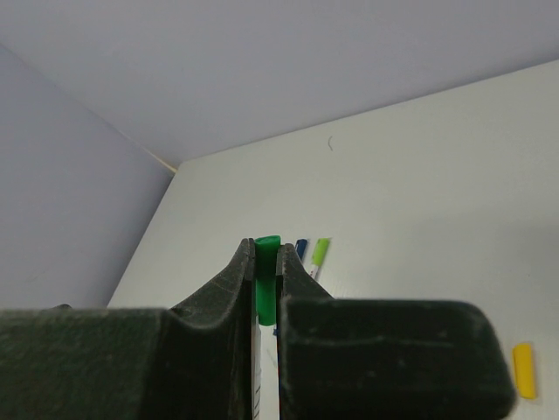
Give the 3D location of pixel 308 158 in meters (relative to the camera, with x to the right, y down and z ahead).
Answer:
(0.040, -0.086, 0.613)

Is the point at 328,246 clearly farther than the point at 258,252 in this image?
Yes

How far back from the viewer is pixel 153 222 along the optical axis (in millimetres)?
827

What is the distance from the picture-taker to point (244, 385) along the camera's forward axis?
0.320ft

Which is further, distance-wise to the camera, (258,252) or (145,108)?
(145,108)

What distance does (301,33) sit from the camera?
0.49 metres

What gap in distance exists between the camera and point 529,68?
0.45 m

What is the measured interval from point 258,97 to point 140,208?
0.46 meters

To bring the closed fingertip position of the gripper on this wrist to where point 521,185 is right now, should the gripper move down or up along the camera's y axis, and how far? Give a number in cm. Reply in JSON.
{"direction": "up", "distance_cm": 4.1}

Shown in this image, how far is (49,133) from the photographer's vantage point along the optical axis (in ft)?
2.40

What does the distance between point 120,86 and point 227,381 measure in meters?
0.77

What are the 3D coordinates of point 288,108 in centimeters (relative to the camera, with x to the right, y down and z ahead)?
(0.5, -18.2, 63.6)

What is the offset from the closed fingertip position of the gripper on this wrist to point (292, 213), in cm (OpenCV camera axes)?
(1.3, -0.8, 41.3)

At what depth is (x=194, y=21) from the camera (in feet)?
1.71

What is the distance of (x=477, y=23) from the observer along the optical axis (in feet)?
1.37

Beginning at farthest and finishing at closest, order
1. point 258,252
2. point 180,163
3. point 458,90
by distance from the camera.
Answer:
point 180,163 > point 458,90 > point 258,252

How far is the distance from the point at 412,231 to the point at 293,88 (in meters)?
0.32

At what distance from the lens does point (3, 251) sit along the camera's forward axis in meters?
0.66

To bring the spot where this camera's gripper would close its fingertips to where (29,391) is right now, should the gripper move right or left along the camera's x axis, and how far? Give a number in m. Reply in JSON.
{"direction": "left", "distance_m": 0.019}

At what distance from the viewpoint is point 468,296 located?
0.34m

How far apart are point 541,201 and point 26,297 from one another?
869 mm

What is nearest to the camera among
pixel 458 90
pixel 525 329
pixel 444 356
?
pixel 444 356

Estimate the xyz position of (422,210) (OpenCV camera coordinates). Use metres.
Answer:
(0.170, 0.004, 0.427)

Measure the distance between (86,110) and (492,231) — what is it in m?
0.85

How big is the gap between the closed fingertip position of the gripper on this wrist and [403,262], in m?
0.30

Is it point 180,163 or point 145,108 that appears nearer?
point 145,108

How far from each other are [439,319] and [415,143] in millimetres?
500
